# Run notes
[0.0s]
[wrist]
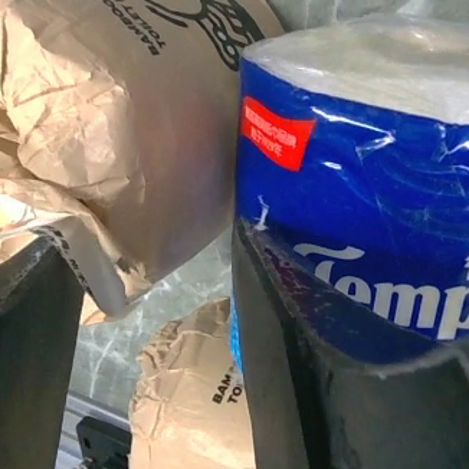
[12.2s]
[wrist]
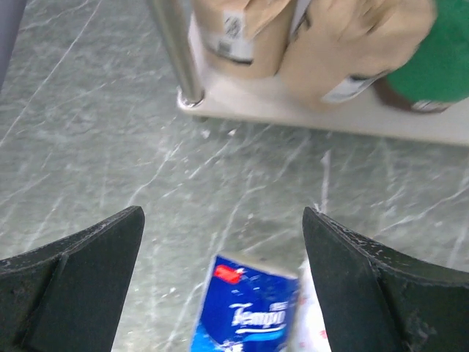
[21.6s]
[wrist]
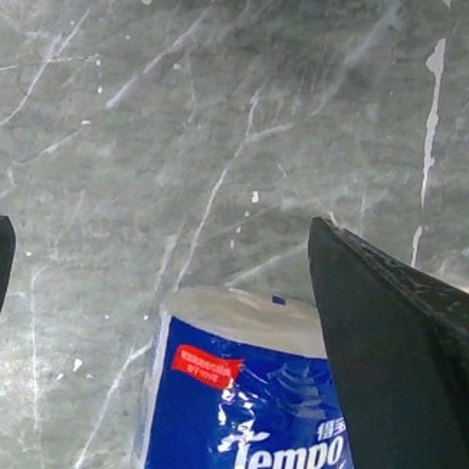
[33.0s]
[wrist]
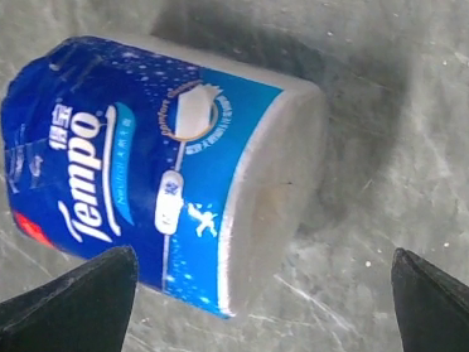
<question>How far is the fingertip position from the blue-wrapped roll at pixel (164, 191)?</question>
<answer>roughly 5.8 centimetres</answer>
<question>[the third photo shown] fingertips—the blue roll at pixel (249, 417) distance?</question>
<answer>It measures 12.5 centimetres.</answer>
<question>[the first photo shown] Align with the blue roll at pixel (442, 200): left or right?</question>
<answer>It's right for the blue roll at pixel (442, 200).</answer>
